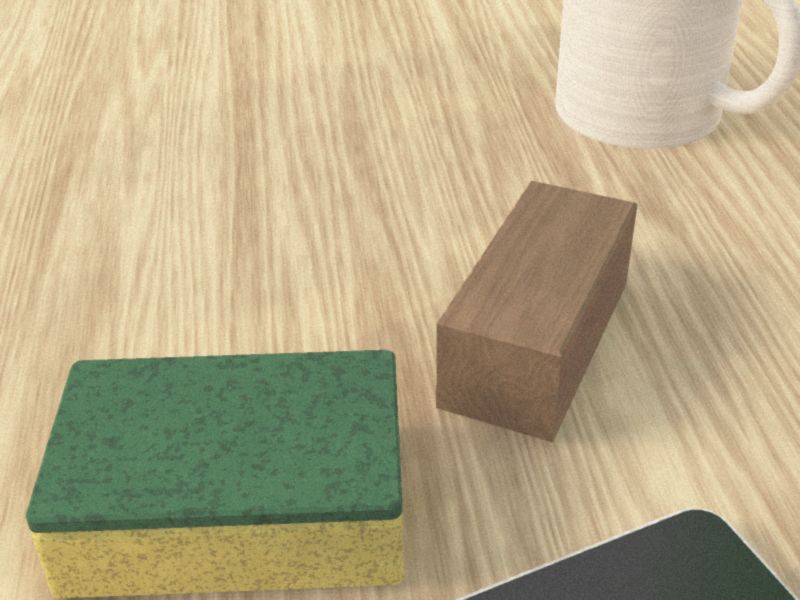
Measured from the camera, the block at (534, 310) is 341 mm away.
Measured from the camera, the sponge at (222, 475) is 293 mm away.
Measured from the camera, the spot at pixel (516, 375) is 337 mm away.
